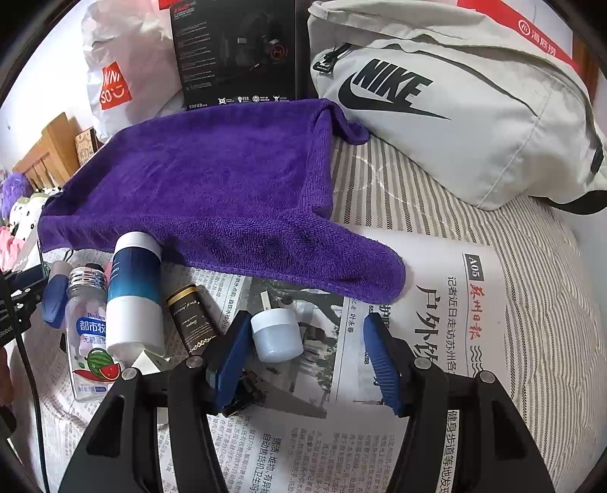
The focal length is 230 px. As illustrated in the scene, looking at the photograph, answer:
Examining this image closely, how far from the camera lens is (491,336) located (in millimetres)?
108

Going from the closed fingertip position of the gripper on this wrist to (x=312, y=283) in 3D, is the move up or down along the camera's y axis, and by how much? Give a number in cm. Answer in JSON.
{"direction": "up", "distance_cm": 2.2}

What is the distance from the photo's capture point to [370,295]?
0.405 feet

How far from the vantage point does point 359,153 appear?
0.754 ft

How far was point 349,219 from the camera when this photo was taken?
169 millimetres

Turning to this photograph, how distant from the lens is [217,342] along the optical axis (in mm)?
84

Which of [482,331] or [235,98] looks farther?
[235,98]

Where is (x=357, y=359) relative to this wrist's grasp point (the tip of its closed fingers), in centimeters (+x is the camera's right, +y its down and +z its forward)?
(2.4, 1.6, -1.8)

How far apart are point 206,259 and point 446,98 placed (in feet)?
0.76

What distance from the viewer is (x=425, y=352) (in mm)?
109

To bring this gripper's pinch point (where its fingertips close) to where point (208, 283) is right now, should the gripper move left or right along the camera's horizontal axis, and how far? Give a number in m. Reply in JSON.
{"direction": "left", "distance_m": 0.064}

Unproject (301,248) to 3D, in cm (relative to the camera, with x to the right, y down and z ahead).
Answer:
(-0.3, -0.5, 11.4)

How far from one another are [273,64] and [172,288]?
332mm

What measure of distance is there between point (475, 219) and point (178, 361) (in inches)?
10.22

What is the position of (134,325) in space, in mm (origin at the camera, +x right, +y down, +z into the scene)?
(-85, 33, 88)

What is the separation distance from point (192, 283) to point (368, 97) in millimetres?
251

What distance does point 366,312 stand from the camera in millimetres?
126

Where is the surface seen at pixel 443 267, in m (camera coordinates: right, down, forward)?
(0.089, 0.006, 0.136)

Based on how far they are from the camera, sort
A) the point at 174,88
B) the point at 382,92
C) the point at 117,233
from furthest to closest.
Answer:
the point at 174,88 → the point at 382,92 → the point at 117,233

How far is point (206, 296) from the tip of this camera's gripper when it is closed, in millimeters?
65

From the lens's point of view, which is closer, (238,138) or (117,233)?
(117,233)

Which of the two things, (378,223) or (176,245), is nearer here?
(176,245)

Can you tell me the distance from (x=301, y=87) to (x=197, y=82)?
7.24 inches

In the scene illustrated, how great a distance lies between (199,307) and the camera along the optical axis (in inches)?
4.65

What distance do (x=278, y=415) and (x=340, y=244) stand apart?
0.09 metres

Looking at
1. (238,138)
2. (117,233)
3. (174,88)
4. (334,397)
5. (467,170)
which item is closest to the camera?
(334,397)

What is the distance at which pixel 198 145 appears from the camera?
0.24 meters
